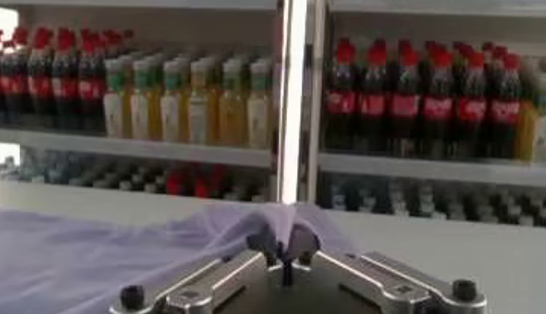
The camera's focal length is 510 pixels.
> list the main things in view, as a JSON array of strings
["gripper", "purple cloth", "pale surface", "shelves", "dark drink bottles with red caps", "bottles of yellow-orange drink", "vertical light strip"]
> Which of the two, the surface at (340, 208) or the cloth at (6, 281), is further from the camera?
The surface at (340, 208)
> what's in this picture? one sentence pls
A gripper is pinching a thin light purple cloth over a pale surface, with shelves of bottled drinks in the background.
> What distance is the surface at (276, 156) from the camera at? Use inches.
42 inches
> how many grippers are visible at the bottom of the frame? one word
One
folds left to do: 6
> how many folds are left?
6 folds left
